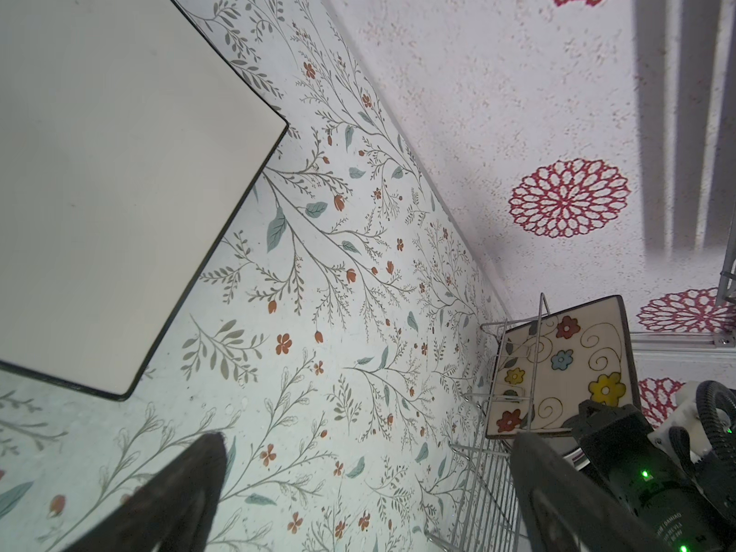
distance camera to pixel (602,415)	32.1 centimetres
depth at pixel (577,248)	59.7 centimetres
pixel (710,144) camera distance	39.0 centimetres
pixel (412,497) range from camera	38.2 centimetres
